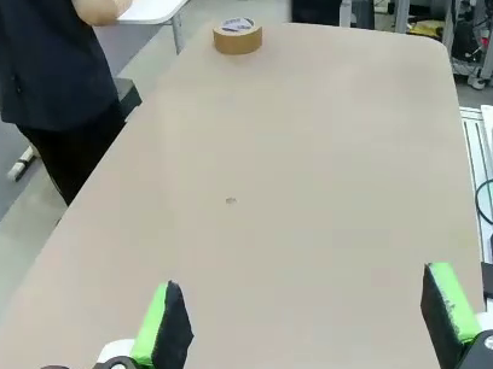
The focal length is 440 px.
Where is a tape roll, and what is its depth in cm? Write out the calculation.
Pixel: (238, 36)
Edges: (214, 36), (262, 36)
Apparent size = 262 - 214 = 48 px
True size: about 10.5 cm
Depth = focal length * true size / apparent size = 440 * 10.5 / 48 = 96.2 cm
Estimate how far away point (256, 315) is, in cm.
48.9
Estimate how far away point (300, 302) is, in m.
0.501
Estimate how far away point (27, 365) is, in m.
0.427
